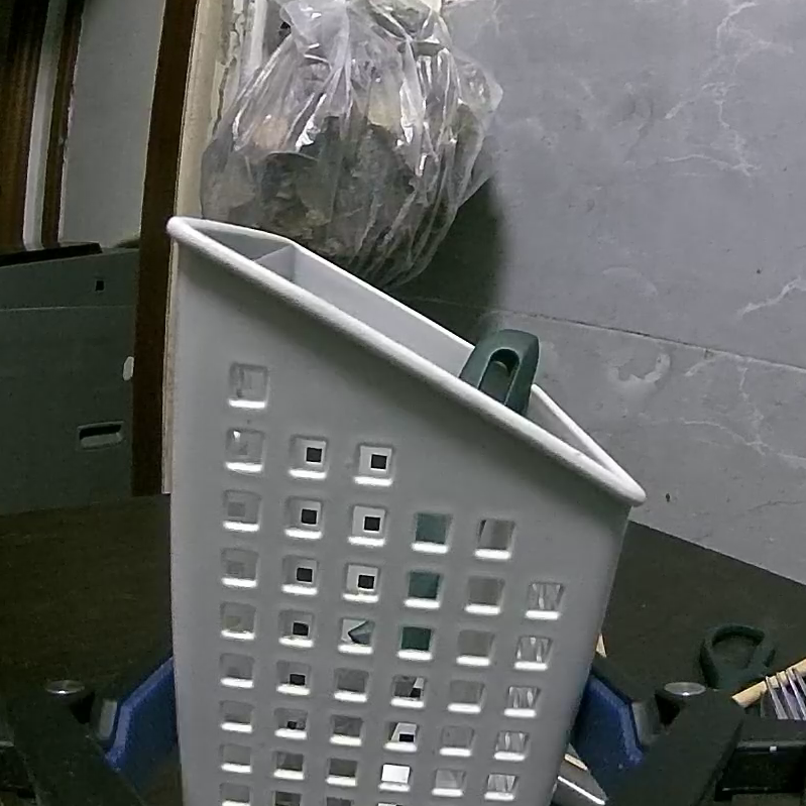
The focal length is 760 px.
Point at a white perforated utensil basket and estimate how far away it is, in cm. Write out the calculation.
Position in the image: (392, 554)
Endpoints: (172, 548), (619, 545)
Size in pixels = √((619 − 172)² + (548 − 545)²) = 447 px
Real size ≈ 6.6 cm
Depth = focal length × real size ÷ size in pixels = 760 × 6.6 ÷ 447 = 11.2 cm
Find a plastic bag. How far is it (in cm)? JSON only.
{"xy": [347, 148], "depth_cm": 46.9}
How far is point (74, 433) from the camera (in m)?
1.065
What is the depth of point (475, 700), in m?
0.114
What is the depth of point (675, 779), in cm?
7.4
